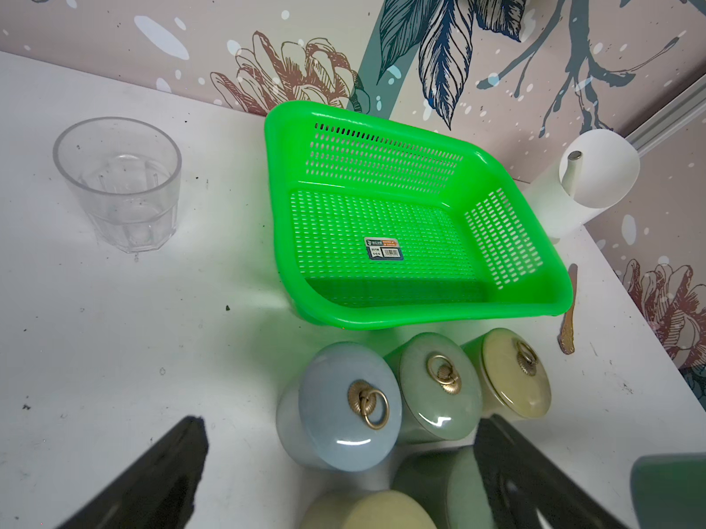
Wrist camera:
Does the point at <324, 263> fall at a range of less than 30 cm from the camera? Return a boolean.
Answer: false
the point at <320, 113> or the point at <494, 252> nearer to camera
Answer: the point at <320, 113>
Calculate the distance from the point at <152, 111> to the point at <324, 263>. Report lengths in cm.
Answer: 28.6 cm
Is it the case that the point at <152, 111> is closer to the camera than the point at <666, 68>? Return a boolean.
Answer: true
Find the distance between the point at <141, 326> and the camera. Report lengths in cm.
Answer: 25.2 cm
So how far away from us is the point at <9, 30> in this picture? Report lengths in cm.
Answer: 32.8 cm
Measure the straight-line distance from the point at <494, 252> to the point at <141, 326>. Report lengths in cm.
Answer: 43.9 cm
